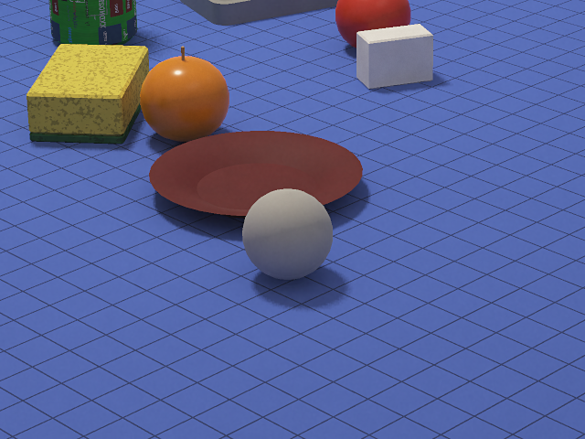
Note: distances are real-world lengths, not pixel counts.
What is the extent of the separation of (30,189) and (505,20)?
1.640ft

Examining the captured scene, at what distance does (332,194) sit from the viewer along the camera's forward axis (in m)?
1.318

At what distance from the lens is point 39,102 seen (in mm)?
1431

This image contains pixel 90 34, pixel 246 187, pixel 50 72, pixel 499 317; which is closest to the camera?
pixel 499 317

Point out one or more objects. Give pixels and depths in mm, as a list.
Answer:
- sponge [88,94]: 1425 mm
- block [394,56]: 1525 mm

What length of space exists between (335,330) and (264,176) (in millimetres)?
226

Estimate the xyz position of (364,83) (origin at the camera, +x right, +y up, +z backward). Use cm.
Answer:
(5.6, 10.6, -153.7)

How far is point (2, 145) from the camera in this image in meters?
1.439

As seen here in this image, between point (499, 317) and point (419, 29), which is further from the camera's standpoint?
point (419, 29)

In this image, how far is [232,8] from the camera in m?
1.669

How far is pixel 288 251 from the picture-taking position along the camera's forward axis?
1.200m

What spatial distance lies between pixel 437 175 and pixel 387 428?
1.137 feet

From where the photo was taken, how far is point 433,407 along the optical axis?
1086mm

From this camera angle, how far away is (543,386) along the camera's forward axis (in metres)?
1.105

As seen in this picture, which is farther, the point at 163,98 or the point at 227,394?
the point at 163,98

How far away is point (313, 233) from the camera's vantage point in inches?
47.35

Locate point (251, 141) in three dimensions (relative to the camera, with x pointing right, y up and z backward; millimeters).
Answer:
(-29, 56, -1406)

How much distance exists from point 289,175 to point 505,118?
0.641ft
